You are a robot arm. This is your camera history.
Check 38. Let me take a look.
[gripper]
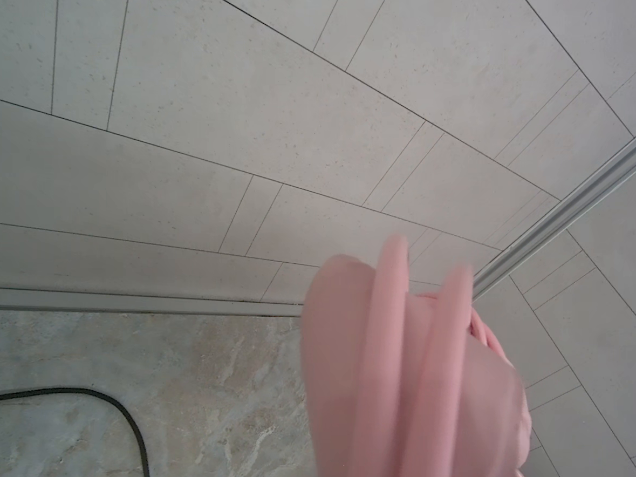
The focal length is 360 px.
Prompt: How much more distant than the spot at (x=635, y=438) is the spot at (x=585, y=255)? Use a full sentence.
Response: The spot at (x=585, y=255) is more remote from the camera than the spot at (x=635, y=438) by 11.0 centimeters.

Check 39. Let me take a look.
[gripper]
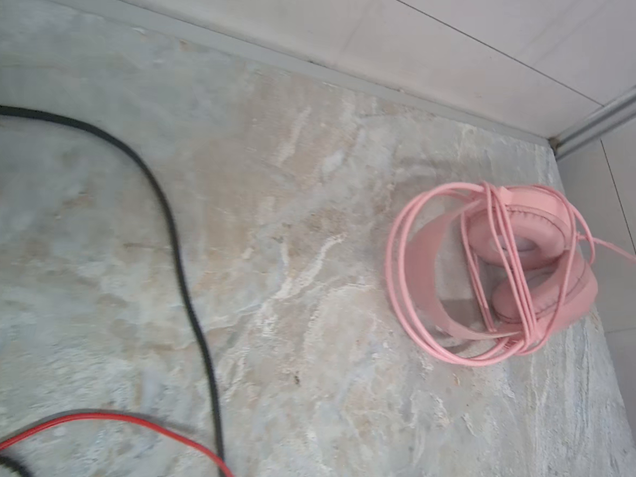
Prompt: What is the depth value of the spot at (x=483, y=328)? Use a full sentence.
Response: In camera coordinates, the spot at (x=483, y=328) has a depth of 38.8 centimeters.

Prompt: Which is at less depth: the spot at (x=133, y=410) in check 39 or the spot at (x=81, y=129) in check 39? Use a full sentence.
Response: Comparing the spot at (x=133, y=410) in check 39 and the spot at (x=81, y=129) in check 39, the smaller distance from the camera belongs to the spot at (x=133, y=410) in check 39.

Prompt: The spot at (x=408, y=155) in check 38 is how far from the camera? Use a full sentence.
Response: The spot at (x=408, y=155) in check 38 lies at roughly 46.6 centimeters from the camera.

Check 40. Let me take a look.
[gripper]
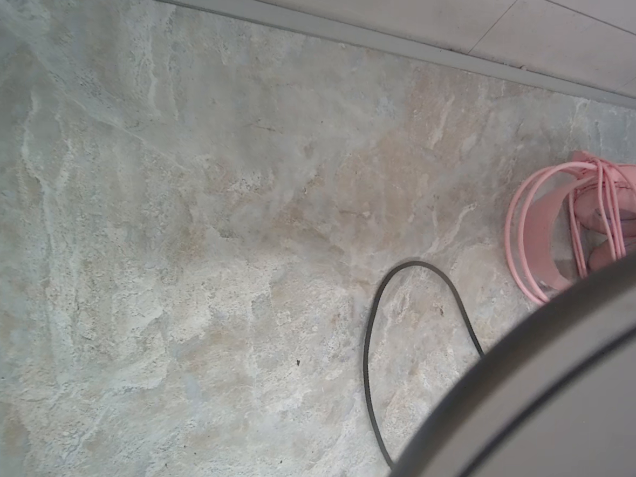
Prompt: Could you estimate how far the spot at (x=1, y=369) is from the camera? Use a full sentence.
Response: The image puts the spot at (x=1, y=369) at a depth of 25.6 centimeters.

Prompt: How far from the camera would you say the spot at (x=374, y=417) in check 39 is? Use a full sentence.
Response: Measured from the camera, the spot at (x=374, y=417) in check 39 is 29.2 centimeters away.

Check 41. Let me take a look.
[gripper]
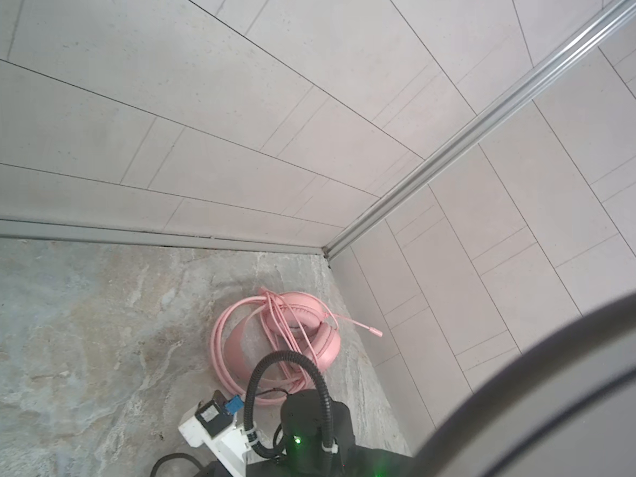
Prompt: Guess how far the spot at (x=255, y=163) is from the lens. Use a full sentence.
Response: The depth of the spot at (x=255, y=163) is 62.3 centimeters.

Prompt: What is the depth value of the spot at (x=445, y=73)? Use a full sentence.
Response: The z-distance from the camera to the spot at (x=445, y=73) is 62.5 centimeters.

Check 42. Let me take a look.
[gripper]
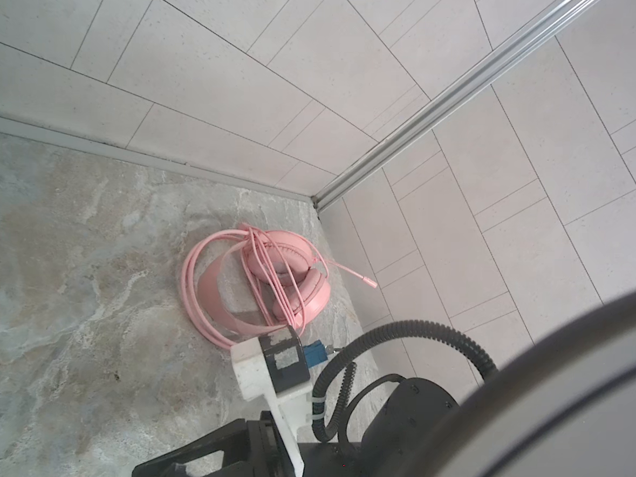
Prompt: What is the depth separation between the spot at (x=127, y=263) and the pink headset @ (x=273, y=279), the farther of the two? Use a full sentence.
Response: The distance from the camera to the pink headset @ (x=273, y=279) exceeds that to the spot at (x=127, y=263) by 8.2 centimeters.

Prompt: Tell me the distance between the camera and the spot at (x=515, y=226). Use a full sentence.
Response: From the viewpoint of this photo, the spot at (x=515, y=226) is 68.9 centimeters away.

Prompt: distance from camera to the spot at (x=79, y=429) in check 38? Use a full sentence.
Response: The z-distance from the camera to the spot at (x=79, y=429) in check 38 is 34.4 centimeters.

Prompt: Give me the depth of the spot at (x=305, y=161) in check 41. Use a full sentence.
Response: Relative to the camera, the spot at (x=305, y=161) in check 41 sits at a depth of 67.1 centimeters.

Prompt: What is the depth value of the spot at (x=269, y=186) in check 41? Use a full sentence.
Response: The distance between the lens and the spot at (x=269, y=186) in check 41 is 69.4 centimeters.

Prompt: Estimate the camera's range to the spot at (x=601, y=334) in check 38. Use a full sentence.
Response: The distance from the camera to the spot at (x=601, y=334) in check 38 is 57.9 centimeters.

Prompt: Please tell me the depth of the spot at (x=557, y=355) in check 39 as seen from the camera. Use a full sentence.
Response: In camera coordinates, the spot at (x=557, y=355) in check 39 has a depth of 43.6 centimeters.

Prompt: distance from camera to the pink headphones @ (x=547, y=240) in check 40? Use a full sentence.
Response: The pink headphones @ (x=547, y=240) in check 40 is at a depth of 39.2 centimeters.

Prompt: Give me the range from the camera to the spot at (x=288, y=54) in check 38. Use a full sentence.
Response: The image puts the spot at (x=288, y=54) in check 38 at a depth of 34.3 centimeters.

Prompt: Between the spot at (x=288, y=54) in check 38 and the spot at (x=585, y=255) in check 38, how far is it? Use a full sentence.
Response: A straight line from the spot at (x=585, y=255) in check 38 to the spot at (x=288, y=54) in check 38 would be 60.9 centimeters long.

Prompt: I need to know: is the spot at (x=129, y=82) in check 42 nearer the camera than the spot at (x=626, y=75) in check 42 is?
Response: yes

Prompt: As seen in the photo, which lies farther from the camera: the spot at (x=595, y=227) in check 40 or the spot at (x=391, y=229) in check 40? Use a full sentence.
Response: Between the spot at (x=595, y=227) in check 40 and the spot at (x=391, y=229) in check 40, the object deeper in the scene is the spot at (x=595, y=227) in check 40.

